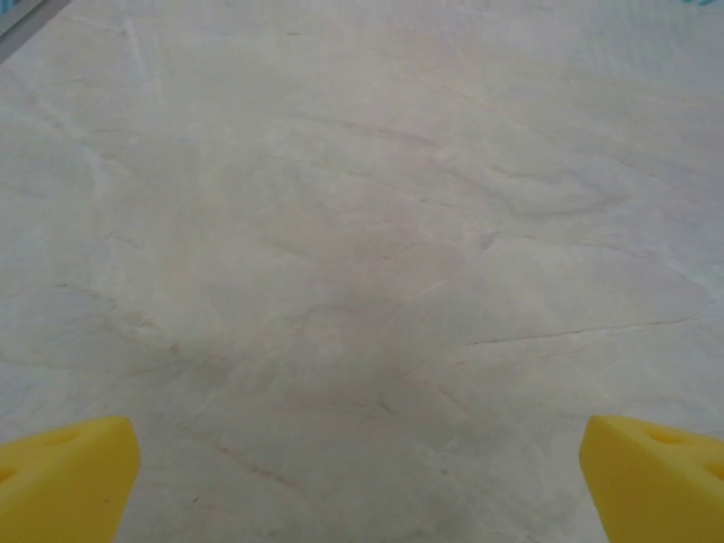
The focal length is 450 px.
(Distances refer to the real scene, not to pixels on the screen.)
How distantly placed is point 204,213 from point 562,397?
0.523 ft

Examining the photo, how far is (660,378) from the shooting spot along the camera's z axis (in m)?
0.169

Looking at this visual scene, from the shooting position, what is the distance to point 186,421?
0.470ft

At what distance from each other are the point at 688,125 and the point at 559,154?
0.318 ft

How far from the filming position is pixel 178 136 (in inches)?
8.34

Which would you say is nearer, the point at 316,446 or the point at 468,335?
the point at 316,446

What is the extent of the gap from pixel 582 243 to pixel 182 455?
184 millimetres

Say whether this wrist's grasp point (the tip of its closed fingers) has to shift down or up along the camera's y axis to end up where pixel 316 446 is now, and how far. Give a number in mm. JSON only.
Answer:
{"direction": "down", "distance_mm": 21}

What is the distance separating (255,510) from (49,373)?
0.083m

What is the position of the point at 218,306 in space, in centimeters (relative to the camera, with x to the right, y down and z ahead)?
(-5.1, 1.2, 16.6)

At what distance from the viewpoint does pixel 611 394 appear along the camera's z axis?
0.536 ft

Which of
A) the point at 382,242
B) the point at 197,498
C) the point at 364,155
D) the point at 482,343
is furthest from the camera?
the point at 364,155

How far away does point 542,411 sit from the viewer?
0.157 metres

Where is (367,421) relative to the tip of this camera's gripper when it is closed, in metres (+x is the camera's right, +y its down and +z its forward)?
(0.003, 0.015, 0.057)

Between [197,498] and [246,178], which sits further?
[246,178]

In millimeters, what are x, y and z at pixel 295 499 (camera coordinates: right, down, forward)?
(-18, 69, 134)

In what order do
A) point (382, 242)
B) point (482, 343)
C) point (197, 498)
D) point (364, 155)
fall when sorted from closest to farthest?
point (197, 498) < point (482, 343) < point (382, 242) < point (364, 155)

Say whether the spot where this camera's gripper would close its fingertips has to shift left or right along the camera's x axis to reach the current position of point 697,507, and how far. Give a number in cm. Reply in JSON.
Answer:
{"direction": "right", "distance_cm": 4.8}

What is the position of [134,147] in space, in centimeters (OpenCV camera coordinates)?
(-10.3, -5.8, 20.5)

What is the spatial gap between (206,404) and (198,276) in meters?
0.051

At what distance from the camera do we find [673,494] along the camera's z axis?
0.223 ft

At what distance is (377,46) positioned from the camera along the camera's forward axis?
0.271 metres

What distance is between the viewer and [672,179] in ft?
0.764

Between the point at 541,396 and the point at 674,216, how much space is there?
0.129 metres

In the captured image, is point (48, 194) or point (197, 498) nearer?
point (197, 498)

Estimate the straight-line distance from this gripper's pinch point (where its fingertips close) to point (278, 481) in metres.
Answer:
0.058

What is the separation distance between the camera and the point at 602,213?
0.214 meters
